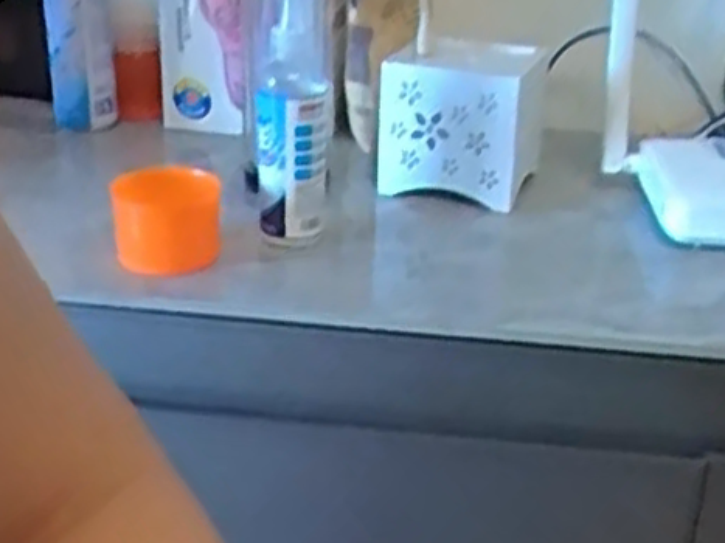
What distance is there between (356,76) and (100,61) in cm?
21.6

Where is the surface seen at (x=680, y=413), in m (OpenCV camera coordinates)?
(0.190, 0.085, 0.607)

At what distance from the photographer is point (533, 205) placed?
0.832 meters

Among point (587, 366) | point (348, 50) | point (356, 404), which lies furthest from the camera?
point (348, 50)

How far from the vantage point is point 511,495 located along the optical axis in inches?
25.59

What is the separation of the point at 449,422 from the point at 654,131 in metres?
0.361

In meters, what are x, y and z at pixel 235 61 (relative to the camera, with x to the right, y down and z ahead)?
(-0.100, -0.166, 0.811)

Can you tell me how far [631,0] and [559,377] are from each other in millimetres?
275

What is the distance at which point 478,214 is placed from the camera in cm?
72.8

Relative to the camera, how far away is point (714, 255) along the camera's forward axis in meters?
0.667

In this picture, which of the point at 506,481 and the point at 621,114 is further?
the point at 621,114

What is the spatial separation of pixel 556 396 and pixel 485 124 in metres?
0.200

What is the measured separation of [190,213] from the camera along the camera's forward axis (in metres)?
0.620

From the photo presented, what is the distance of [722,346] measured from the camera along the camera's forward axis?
576 millimetres

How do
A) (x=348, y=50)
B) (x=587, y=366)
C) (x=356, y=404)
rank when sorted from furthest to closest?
(x=348, y=50), (x=356, y=404), (x=587, y=366)

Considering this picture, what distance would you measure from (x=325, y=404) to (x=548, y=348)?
0.164 metres

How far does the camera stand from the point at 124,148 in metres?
0.897

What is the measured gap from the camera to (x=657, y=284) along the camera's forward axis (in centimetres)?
69.2

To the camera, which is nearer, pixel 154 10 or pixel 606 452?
pixel 606 452

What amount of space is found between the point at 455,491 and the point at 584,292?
200mm

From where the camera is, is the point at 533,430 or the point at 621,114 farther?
the point at 621,114

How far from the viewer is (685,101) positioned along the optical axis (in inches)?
31.63

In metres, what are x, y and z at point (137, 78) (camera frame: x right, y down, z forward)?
(-0.193, -0.166, 0.885)
